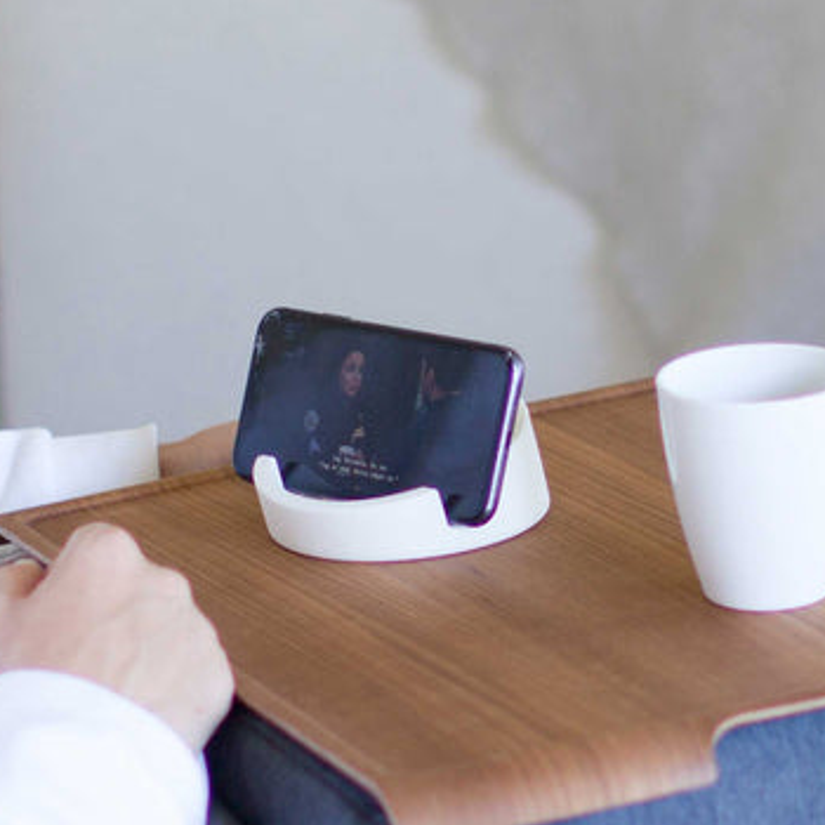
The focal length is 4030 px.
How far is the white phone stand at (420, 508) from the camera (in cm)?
169.9
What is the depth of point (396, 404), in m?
1.721
